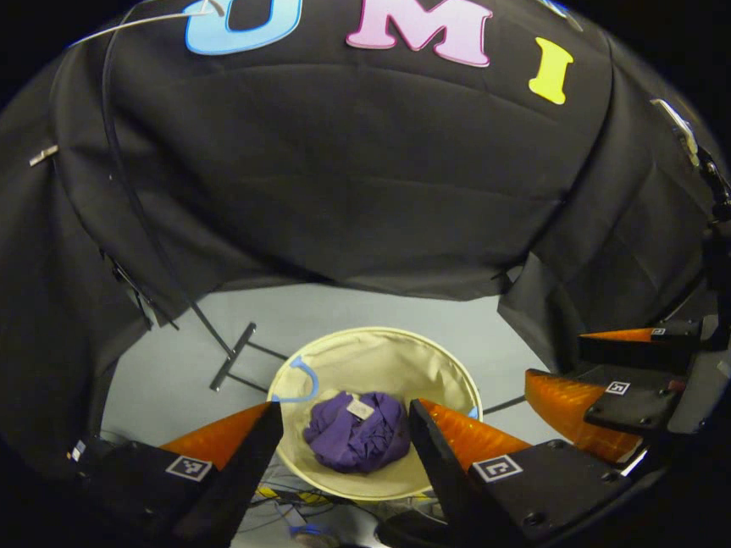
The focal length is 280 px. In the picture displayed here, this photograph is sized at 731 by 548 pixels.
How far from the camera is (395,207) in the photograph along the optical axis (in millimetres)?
715

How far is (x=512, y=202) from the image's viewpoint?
0.726 m

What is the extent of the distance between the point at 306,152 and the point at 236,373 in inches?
30.64

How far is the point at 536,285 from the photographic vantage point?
3.035ft

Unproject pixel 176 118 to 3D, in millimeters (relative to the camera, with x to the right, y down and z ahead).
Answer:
(-441, -434, 425)

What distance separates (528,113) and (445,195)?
381 millimetres

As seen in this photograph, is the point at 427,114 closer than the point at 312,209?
Yes

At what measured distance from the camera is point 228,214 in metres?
0.666

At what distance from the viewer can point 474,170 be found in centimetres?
63.5

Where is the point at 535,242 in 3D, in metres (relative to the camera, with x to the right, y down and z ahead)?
(0.651, -0.137, 0.880)

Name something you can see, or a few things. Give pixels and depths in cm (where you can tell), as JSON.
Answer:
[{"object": "bare hanger", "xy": [143, 21]}, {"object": "grey floor", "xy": [177, 368], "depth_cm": 74.8}, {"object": "cream hamper", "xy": [389, 356]}]

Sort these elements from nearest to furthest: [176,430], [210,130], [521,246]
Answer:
1. [210,130]
2. [176,430]
3. [521,246]

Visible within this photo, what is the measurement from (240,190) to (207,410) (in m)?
0.774

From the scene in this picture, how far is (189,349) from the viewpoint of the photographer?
2.647ft

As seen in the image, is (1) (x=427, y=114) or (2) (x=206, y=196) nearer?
(1) (x=427, y=114)

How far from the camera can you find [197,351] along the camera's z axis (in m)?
0.804

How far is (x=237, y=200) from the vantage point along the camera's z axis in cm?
63.6

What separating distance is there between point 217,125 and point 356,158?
0.348 metres
